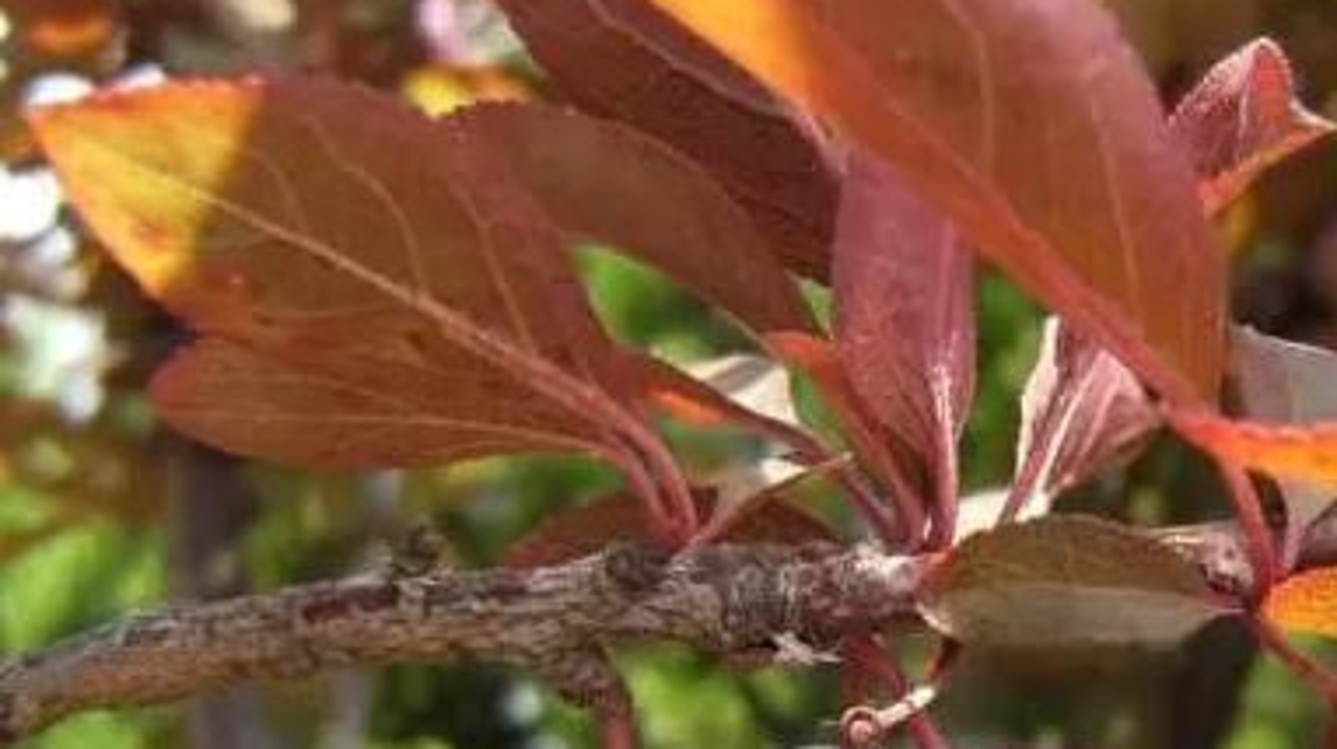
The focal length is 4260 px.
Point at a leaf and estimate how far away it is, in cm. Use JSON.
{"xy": [344, 271], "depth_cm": 24.9}
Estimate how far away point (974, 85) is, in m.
0.218
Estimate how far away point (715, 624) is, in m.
0.253
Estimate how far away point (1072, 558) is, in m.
0.242
